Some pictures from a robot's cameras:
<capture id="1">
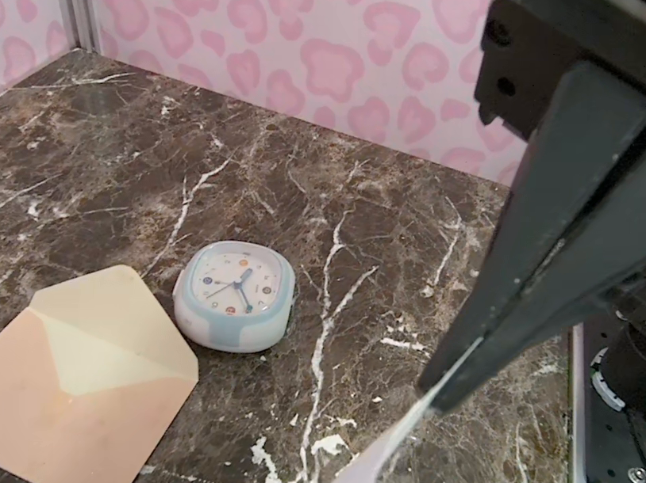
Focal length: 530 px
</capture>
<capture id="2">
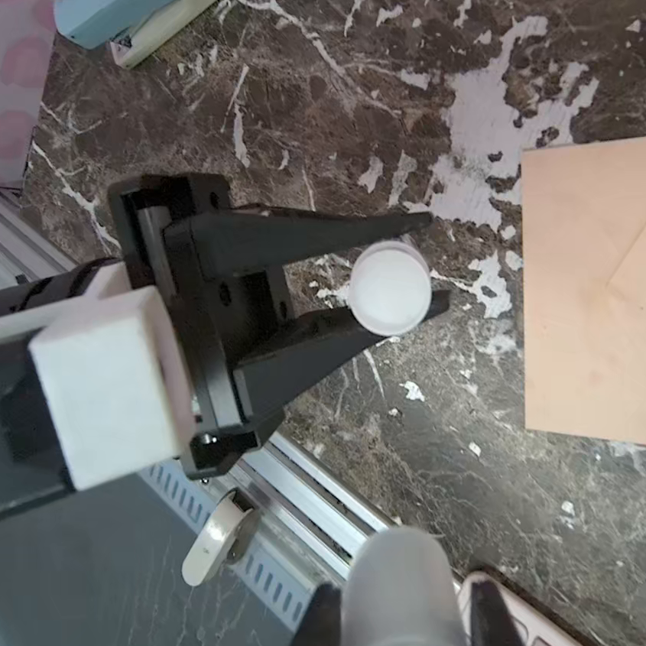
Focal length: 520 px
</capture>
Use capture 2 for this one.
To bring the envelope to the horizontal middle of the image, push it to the left.
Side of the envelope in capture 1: left.
